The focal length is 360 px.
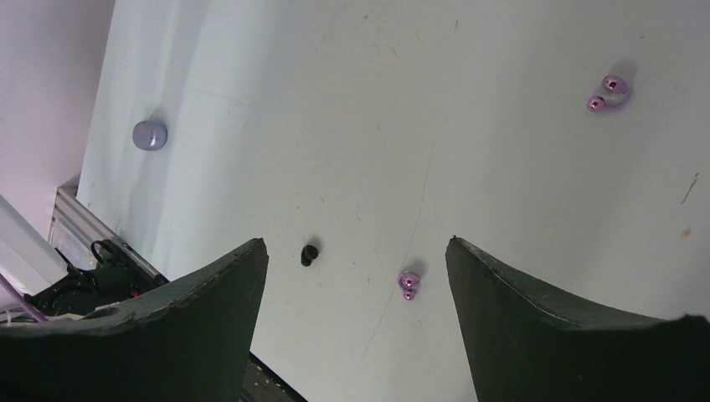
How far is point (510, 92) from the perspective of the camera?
33.1 cm

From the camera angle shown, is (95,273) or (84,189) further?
(84,189)

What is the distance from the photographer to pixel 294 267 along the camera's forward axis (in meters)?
0.457

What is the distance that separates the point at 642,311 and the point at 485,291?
27.2 cm

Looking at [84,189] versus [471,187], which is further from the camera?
[84,189]

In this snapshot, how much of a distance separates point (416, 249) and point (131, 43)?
605 millimetres

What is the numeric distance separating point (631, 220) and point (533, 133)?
0.105 meters

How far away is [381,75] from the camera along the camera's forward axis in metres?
0.393

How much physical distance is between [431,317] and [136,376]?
34.2 cm

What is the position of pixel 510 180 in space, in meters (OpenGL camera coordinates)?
(0.141, 0.021, -0.333)

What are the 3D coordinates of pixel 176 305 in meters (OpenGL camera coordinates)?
(-0.039, -0.022, -0.078)

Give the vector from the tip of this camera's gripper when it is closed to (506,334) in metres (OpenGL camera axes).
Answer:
(0.038, -0.016, 0.060)

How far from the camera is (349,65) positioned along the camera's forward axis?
41.2 cm

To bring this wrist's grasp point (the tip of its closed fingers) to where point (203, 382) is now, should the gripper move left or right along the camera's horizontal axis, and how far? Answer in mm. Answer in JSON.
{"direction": "left", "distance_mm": 37}

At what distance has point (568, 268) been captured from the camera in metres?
0.312

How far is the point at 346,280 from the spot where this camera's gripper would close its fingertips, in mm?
282

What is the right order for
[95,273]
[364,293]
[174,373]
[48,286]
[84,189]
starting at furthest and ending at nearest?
[84,189]
[95,273]
[48,286]
[364,293]
[174,373]

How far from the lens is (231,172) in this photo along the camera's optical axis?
507 millimetres

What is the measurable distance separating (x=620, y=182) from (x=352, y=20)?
12.41 inches

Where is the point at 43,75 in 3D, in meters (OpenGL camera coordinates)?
(-0.579, 0.233, -0.656)

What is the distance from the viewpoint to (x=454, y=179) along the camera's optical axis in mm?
358

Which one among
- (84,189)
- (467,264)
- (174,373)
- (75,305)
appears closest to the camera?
(174,373)

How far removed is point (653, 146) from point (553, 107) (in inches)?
3.15

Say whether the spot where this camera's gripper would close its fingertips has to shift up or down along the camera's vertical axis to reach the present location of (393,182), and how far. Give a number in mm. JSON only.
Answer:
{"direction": "up", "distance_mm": 38}

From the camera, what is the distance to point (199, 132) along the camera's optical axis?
53.7cm

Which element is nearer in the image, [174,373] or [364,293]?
[174,373]

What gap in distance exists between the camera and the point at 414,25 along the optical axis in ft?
1.225
